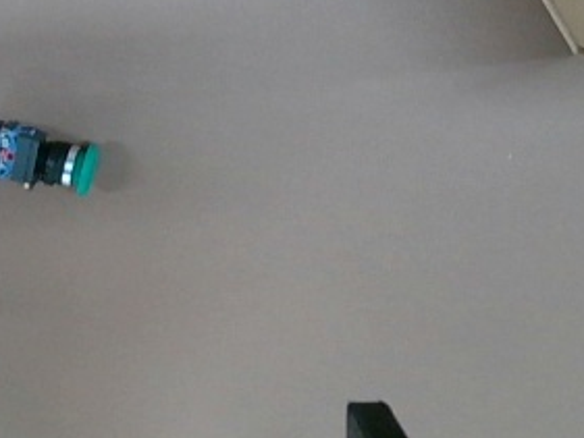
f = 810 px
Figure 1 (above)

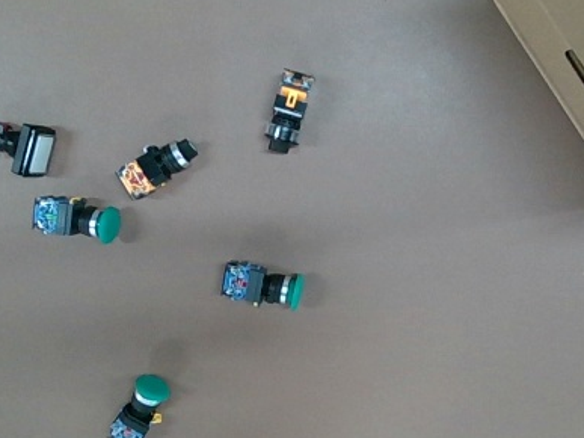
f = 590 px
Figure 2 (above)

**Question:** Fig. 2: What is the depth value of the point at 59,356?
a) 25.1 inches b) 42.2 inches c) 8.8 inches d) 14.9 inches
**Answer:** a

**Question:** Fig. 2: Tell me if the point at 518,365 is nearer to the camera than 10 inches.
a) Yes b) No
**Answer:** b

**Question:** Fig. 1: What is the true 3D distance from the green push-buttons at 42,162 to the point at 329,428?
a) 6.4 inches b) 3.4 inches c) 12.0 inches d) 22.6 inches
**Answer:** c

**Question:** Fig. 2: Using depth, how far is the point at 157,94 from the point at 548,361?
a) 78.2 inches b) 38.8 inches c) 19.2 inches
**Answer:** c

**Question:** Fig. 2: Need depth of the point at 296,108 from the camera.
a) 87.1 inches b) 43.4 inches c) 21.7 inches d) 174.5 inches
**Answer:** c

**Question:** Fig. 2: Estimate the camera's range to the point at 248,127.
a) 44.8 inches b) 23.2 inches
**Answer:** b

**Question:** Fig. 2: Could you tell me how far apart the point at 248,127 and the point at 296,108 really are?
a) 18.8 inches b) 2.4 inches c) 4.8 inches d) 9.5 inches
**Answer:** b

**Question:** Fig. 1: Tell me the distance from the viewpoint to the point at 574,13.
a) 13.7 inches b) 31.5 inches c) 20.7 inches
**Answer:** c

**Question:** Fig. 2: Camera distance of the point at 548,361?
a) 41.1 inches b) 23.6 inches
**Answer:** b

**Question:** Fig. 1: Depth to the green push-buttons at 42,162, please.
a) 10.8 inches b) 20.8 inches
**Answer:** b

